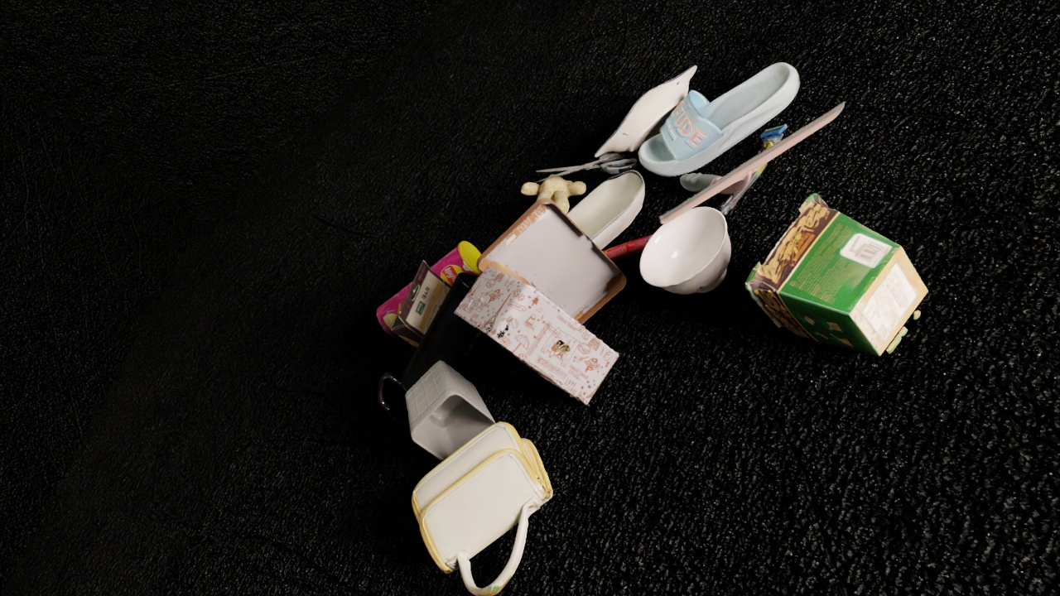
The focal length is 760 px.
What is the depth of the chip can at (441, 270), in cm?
134.1
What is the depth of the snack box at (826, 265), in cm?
71.7
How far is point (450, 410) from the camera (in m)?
1.02
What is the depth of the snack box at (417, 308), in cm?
123.2
